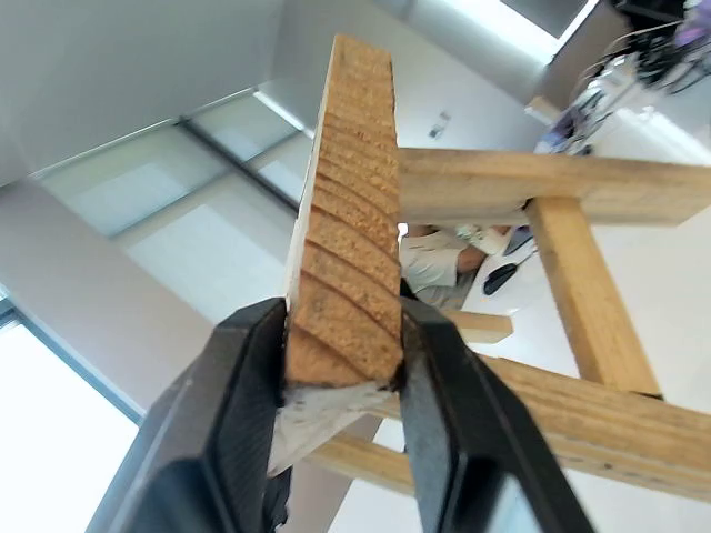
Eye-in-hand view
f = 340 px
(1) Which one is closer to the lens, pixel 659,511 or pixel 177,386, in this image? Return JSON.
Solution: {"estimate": "pixel 177,386"}
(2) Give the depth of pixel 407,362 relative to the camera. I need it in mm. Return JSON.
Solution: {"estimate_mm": 75}
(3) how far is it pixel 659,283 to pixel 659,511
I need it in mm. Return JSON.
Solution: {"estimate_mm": 267}
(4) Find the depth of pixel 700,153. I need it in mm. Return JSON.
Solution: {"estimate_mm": 492}
